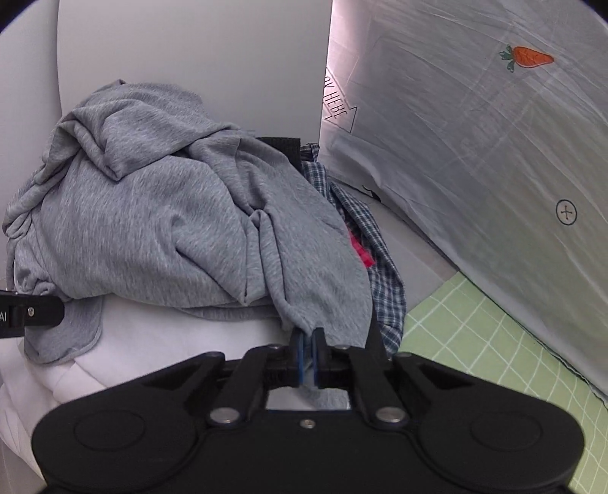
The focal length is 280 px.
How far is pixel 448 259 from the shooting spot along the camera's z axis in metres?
0.369

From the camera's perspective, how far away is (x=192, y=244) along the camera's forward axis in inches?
5.29

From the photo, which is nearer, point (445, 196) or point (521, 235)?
point (521, 235)

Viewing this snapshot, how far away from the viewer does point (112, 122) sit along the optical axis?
0.122 metres

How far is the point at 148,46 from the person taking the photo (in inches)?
8.22

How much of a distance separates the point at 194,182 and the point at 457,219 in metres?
0.328

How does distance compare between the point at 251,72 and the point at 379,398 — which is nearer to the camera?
the point at 379,398

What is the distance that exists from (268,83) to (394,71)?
0.183 meters

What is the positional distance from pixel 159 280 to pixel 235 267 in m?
0.040

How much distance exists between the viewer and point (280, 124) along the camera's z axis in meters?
0.386

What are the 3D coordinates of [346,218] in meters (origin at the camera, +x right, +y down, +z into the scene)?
(0.045, -0.058, 0.353)

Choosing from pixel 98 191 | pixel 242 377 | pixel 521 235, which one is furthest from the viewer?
pixel 521 235

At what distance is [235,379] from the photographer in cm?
7.1

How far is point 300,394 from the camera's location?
0.496 ft

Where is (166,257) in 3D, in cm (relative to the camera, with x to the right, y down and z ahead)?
(-7.0, -0.3, 12.6)

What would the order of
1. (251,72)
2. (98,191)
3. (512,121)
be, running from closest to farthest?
(98,191) → (512,121) → (251,72)

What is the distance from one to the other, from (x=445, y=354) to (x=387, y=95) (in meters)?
0.361

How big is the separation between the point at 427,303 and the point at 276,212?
216 mm

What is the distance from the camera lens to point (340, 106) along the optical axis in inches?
16.58

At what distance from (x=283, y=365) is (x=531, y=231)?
1.063 feet

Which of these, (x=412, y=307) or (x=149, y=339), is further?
(x=412, y=307)

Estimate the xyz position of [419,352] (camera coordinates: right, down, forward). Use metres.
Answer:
(0.106, 0.085, 0.254)

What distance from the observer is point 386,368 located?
85 millimetres
